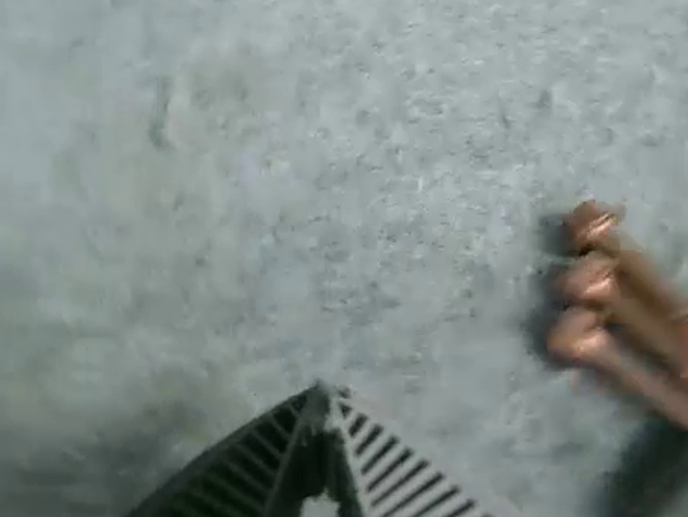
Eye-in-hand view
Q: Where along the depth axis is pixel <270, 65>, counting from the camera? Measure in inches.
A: 10.1
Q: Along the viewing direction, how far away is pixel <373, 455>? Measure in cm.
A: 10.8
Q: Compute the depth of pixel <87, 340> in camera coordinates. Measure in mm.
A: 191
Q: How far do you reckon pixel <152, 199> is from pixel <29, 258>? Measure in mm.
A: 40
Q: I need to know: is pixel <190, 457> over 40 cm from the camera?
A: no
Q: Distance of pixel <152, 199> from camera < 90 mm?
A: no
